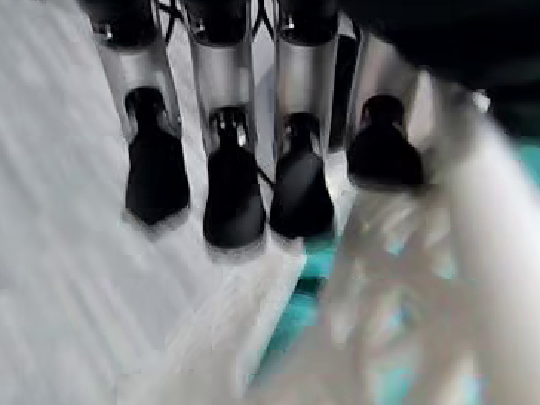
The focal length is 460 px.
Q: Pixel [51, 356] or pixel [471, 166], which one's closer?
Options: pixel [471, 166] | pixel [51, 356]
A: pixel [471, 166]
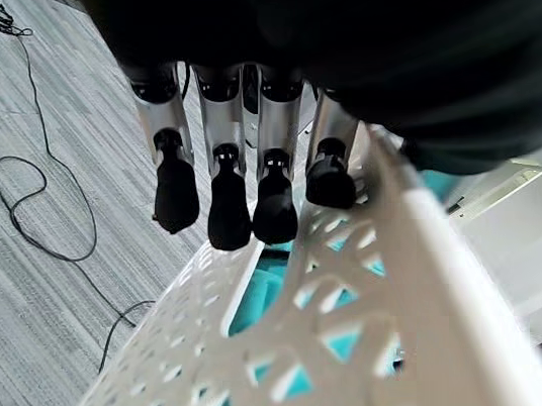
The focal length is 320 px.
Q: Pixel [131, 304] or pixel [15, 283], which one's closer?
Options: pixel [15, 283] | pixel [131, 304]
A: pixel [15, 283]
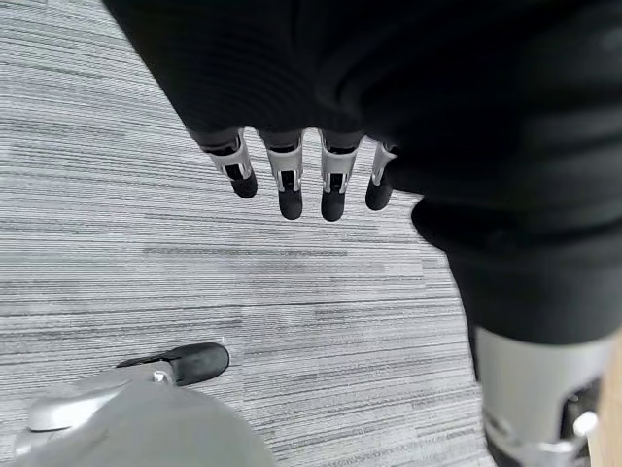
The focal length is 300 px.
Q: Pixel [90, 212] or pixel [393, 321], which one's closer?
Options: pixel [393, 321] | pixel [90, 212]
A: pixel [90, 212]
